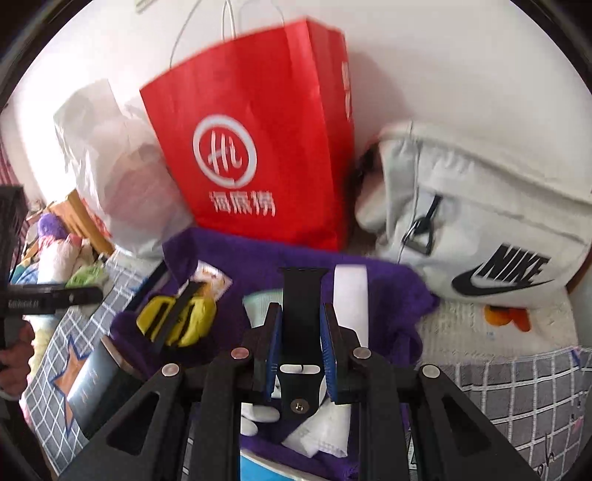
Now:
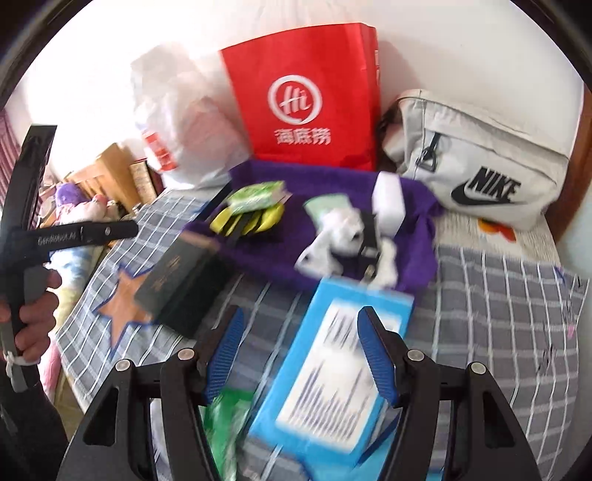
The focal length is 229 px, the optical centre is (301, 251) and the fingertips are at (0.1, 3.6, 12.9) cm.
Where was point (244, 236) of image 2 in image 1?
[168, 347]
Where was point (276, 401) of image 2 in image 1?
out of view
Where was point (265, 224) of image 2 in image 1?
[190, 336]
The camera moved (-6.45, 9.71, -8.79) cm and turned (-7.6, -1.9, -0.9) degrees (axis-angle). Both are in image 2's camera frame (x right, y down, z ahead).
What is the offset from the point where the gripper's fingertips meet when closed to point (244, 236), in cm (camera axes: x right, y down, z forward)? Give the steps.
In image 1: (168, 347)
Lens distortion: too large to triangulate
Depth ≈ 31.3 cm
Right of the camera = (x - centre x) · depth / focal length = (244 - 301) · 31.3 / 229 = -7.8 cm
Down from the camera = (y - centre y) · depth / focal length = (236 - 251) · 31.3 / 229 = -2.1 cm
From the fingertips = (right, down, depth) - fingertips = (-7.8, -2.1, 31.3) - (0.1, 3.6, 12.9) = (-7.9, -5.7, 18.4) cm
Between the fingers? no
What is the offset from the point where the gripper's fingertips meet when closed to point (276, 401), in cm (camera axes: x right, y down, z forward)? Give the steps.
In image 1: out of view, so can't triangulate
Depth ≈ 15.1 cm
Right of the camera ≈ -2.0 cm
Down from the camera ≈ 11.8 cm
From the fingertips = (right, down, depth) - fingertips = (-2.0, 11.8, 15.1) - (0.1, 3.6, 12.9) = (-2.1, 8.2, 2.2) cm
Between the fingers? no
